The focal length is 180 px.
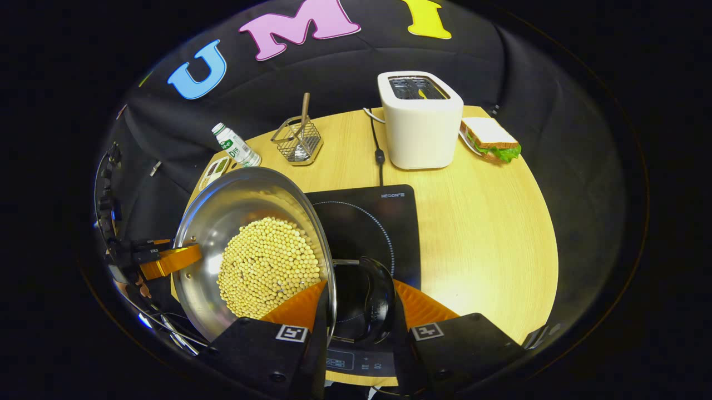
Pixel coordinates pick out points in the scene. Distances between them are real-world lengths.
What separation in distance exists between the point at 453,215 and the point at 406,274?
139 mm

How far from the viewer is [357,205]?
0.880 ft

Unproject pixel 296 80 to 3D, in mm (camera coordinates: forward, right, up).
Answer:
(452, -206, 488)

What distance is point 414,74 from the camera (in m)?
0.262

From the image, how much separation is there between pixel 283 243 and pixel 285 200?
2.59 inches

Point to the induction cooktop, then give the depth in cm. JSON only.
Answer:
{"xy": [367, 222], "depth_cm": 25.0}

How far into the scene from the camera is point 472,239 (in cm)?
23.3

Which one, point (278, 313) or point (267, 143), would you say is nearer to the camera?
point (278, 313)

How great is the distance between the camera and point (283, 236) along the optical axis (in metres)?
0.215

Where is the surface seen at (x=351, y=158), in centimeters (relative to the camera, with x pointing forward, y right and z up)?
(39.7, -1.0, 11.9)

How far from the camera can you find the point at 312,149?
16.35 inches

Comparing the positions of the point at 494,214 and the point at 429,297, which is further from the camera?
the point at 494,214

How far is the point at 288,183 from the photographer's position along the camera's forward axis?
15.4 centimetres

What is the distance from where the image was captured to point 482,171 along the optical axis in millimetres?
285

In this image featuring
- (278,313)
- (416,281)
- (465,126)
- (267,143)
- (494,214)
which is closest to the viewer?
(278,313)

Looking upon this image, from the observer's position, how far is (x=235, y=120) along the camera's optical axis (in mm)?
554

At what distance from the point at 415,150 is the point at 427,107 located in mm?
93

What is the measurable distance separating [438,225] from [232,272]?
336 millimetres
